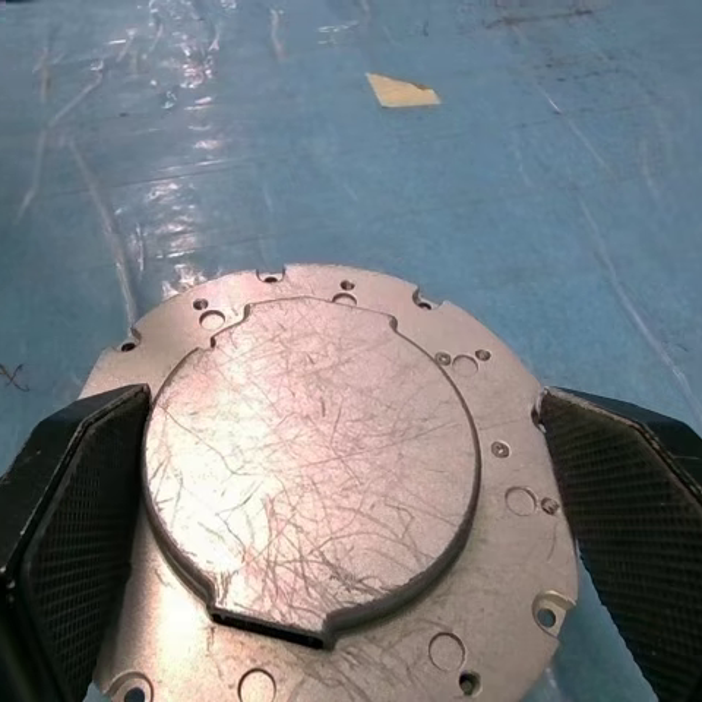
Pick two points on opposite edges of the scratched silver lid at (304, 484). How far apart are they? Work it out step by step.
Physical span ≈ 6.3 cm
Opposite edges: (145, 484), (553, 484)
Apparent span = 553 - 145 = 408 px
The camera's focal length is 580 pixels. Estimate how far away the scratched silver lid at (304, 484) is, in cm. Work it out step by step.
Depth = focal length × physical span / apparent span = 580 × 6.3 / 408 = 9.0 cm
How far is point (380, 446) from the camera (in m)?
0.09
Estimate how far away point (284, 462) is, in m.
0.09
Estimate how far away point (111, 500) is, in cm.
8.2
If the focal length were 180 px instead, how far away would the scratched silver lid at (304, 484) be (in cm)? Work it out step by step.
Depth = focal length × physical span / apparent span = 180 × 6.3 / 408 = 2.8 cm
